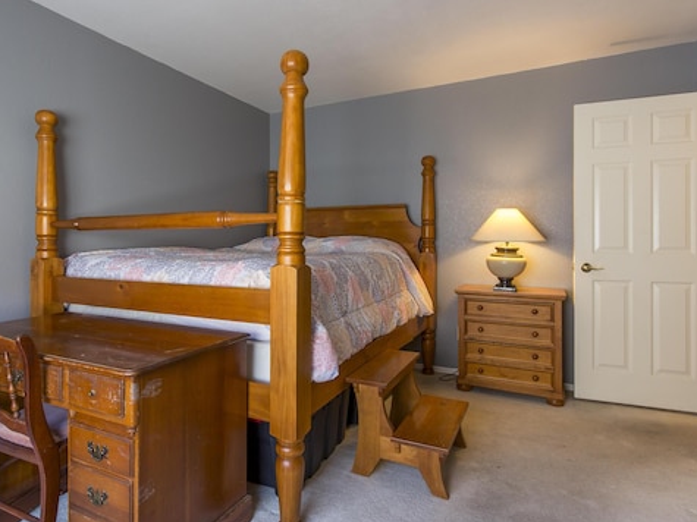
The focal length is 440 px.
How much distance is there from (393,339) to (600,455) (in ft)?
3.77

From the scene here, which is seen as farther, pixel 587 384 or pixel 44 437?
pixel 587 384

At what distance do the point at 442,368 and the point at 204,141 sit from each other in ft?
8.66

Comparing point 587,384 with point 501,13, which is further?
point 587,384

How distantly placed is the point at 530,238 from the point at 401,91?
1.63 m

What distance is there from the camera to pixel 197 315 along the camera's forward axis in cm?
171

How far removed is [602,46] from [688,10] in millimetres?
469

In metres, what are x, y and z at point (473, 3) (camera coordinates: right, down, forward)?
(0.64, -1.34, 2.32)

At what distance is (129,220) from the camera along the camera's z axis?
1.90 m

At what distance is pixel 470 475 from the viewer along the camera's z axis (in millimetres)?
2022

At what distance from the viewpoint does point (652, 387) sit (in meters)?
2.91

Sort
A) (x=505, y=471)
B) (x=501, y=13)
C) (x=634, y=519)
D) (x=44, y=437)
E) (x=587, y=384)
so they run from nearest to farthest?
(x=44, y=437) < (x=634, y=519) < (x=505, y=471) < (x=501, y=13) < (x=587, y=384)

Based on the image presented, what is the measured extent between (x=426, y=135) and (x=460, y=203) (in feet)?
2.06

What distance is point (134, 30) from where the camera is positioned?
8.12 ft

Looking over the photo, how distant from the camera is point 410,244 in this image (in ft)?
11.8

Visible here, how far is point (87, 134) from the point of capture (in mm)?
2441

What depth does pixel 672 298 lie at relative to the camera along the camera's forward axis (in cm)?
285

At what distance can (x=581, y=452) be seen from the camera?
2278 mm

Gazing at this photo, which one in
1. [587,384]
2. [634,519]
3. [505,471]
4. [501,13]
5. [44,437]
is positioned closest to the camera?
[44,437]

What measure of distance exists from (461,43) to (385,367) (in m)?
2.07

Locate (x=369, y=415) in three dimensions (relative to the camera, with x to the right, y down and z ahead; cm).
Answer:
(8, 67, 191)

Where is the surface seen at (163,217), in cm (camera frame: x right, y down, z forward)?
(-78, -18, 179)

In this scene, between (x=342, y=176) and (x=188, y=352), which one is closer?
(x=188, y=352)
